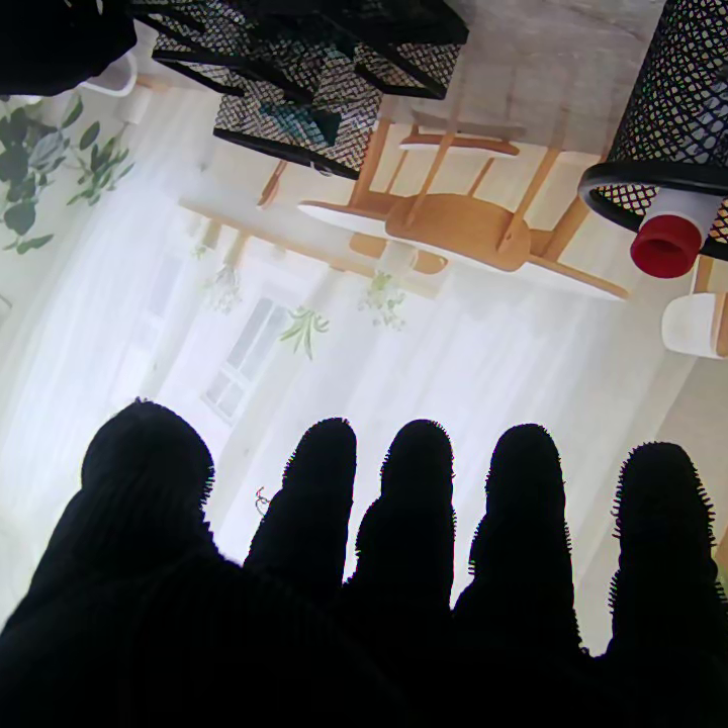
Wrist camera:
The red cap at column 666, row 244 has a depth from the camera of 13 cm.
